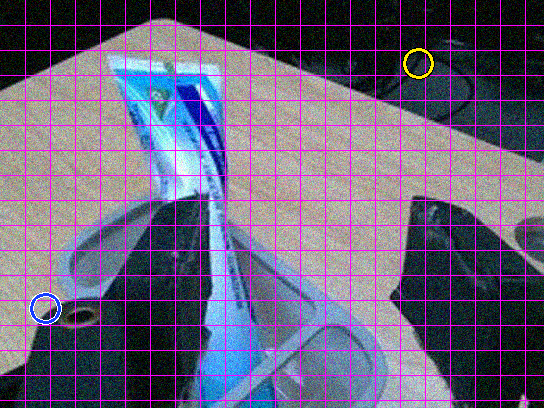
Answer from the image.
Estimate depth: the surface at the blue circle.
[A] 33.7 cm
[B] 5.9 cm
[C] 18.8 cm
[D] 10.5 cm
[A] 33.7 cm
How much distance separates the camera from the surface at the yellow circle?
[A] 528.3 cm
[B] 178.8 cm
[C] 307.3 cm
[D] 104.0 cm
[B] 178.8 cm
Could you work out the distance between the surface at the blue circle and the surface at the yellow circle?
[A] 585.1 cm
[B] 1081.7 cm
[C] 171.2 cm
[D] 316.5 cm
[C] 171.2 cm
